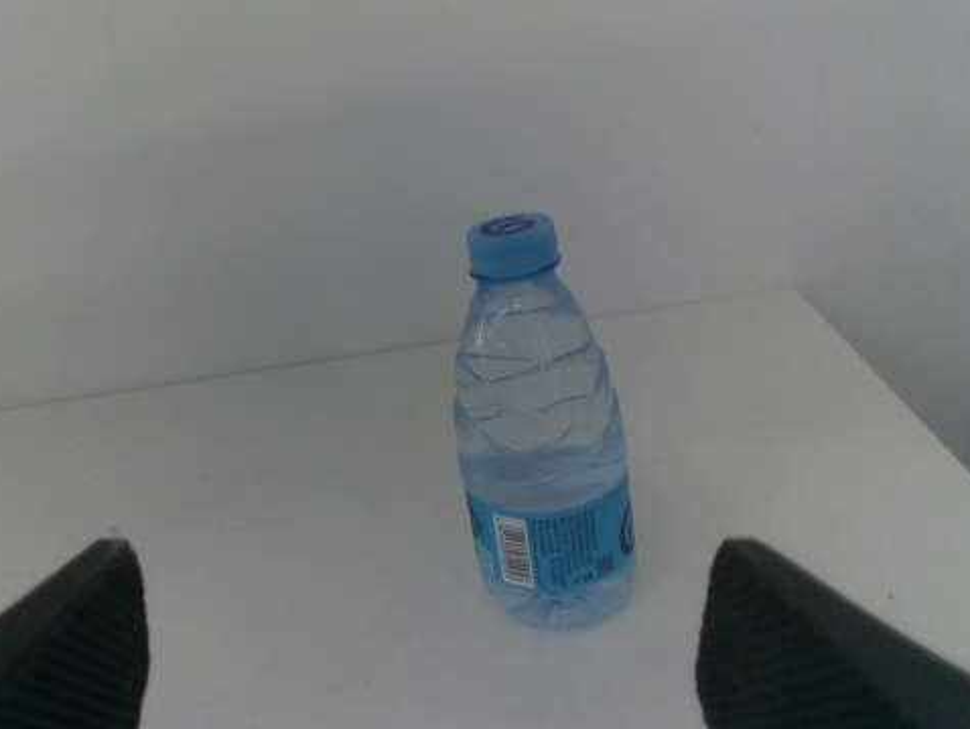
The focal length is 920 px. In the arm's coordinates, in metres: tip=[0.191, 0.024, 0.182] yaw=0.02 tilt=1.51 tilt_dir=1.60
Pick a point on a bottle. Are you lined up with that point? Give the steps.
Bottle: at (534, 407)
Spot straight below the gripper: below the image
Error right in the image ≈ 0.038 m
Error up in the image ≈ 0.199 m
Image right, in the arm's axes = (cos(yaw), sin(yaw)) = (cos(0.02), sin(0.02)) = (1.000, 0.020)
Image up, in the arm's axes = (-sin(yaw), cos(yaw)) = (-0.020, 1.000)
Move = error right * image right + error up * image up = 0.038 * (1.000, 0.020) + 0.199 * (-0.020, 1.000) = (0.034, 0.200) m
Target = tip + move = (0.191, 0.024) + (0.034, 0.200) = (0.225, 0.224) m
Length of the move = sqrt(0.034^2 + 0.200^2) = 0.203 m
Lined up (within 0.02 m)? 0.203 >= 0.02, so no
